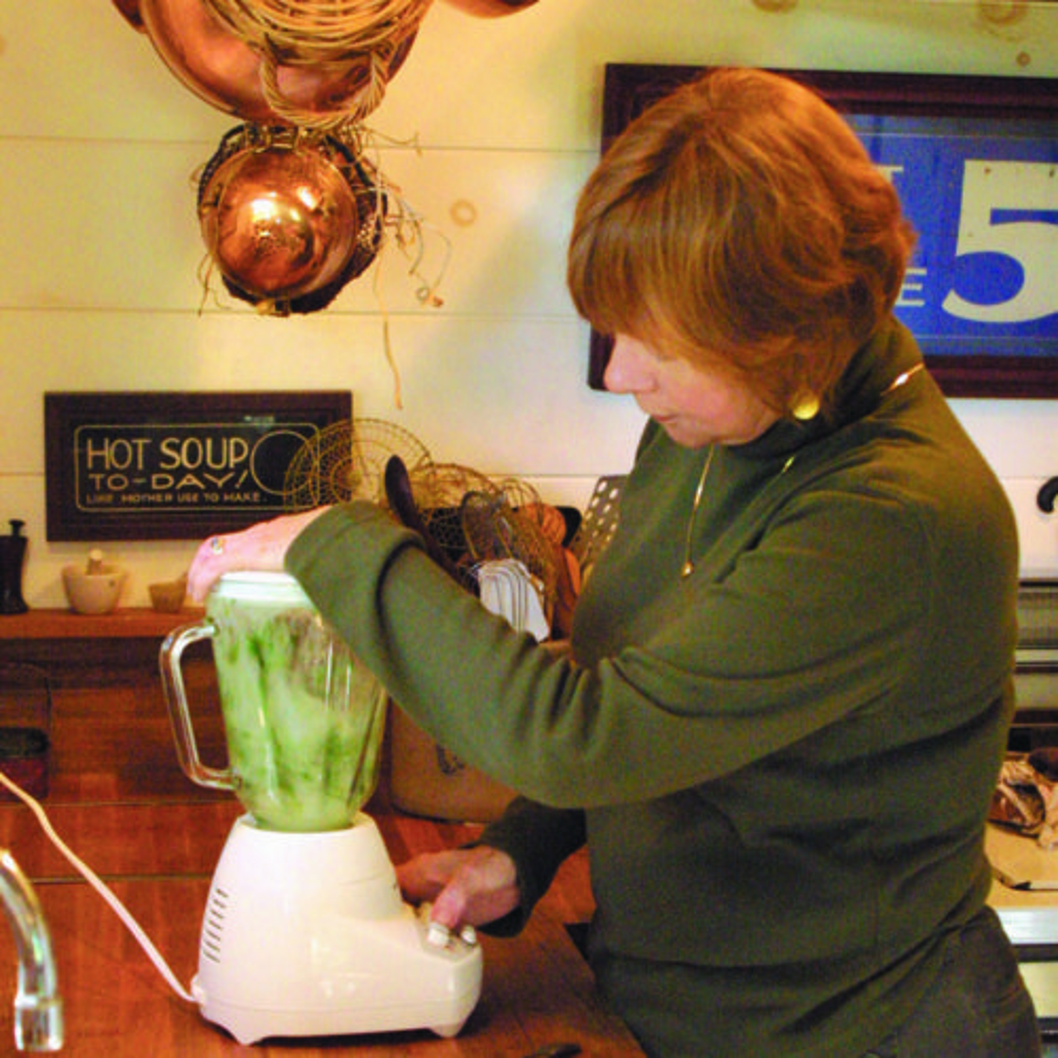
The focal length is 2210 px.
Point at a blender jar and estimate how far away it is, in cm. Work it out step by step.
Location: (282, 705)
Endpoints: (223, 576), (337, 828)
Apparent size = √((337 - 223)² + (828 - 576)²) = 277 px
Actual size ≈ 22.3 cm
Depth = focal length × actual size / apparent size = 2210 × 22.3 / 277 = 177.9 cm
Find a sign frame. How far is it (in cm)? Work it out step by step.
Location: (174, 460)
Endpoints: (47, 481), (350, 420)
Apparent size = √((350 - 47)² + (481 - 420)²) = 309 px
Actual size ≈ 35.9 cm
Depth = focal length × actual size / apparent size = 2210 × 35.9 / 309 = 256.8 cm
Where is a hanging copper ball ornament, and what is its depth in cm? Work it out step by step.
Location: (278, 221)
Endpoints: (210, 176), (345, 265)
Apparent size = √((345 - 210)² + (265 - 176)²) = 162 px
Actual size ≈ 16.9 cm
Depth = focal length × actual size / apparent size = 2210 × 16.9 / 162 = 230.5 cm
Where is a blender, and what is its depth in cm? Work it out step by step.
Location: (305, 834)
Endpoints: (242, 576), (352, 1029)
Apparent size = √((352 - 242)² + (1029 - 576)²) = 466 px
Actual size ≈ 37.0 cm
Depth = focal length × actual size / apparent size = 2210 × 37.0 / 466 = 175.5 cm
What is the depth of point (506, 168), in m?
2.601
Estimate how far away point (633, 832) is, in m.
1.766
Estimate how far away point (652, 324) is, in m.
1.619
